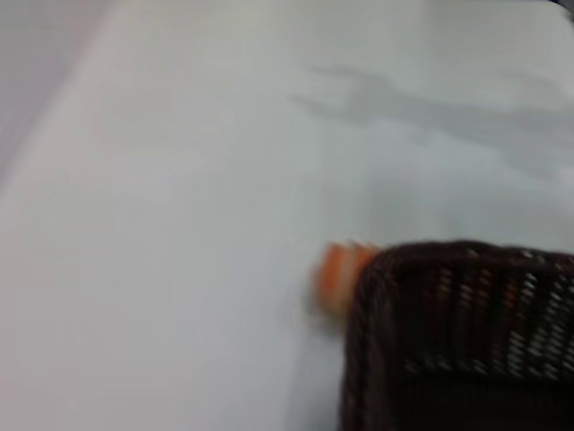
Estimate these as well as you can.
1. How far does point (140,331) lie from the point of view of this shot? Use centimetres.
38.5
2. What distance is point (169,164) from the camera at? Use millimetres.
489
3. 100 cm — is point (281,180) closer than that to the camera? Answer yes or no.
Yes
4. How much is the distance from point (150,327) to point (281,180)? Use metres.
0.173
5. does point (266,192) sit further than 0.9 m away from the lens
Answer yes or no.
No
